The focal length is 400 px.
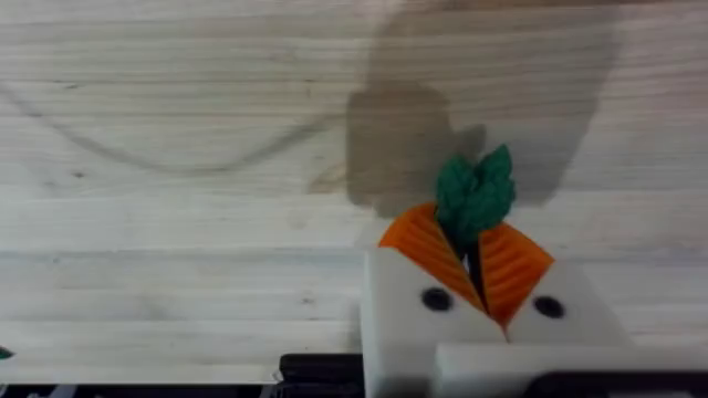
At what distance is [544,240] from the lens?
0.795 ft

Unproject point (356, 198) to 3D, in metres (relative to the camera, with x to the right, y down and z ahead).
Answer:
(0.003, -0.002, 0.220)

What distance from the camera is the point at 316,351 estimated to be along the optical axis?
0.358 metres

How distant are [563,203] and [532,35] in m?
0.104

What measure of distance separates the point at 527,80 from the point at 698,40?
2.41 inches

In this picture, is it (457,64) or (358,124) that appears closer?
(457,64)

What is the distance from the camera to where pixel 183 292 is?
0.294m

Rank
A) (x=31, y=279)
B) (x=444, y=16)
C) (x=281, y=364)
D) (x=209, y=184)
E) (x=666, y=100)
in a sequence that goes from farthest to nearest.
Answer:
1. (x=281, y=364)
2. (x=31, y=279)
3. (x=209, y=184)
4. (x=666, y=100)
5. (x=444, y=16)

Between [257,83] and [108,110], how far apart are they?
7.1cm

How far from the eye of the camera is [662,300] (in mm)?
286

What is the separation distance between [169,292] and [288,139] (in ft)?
0.571

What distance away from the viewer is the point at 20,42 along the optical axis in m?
0.159

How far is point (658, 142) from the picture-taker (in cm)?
18.8

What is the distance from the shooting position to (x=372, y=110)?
0.586 ft

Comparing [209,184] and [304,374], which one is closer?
[209,184]

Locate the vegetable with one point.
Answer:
[476, 194]

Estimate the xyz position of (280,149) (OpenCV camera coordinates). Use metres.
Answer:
(-0.034, -0.026, 0.197)

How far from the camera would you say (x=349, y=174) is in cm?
20.7
